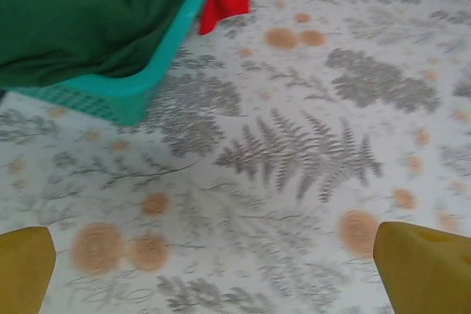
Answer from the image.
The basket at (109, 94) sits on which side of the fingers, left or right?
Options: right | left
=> left
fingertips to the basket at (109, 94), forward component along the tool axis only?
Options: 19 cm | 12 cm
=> 12 cm
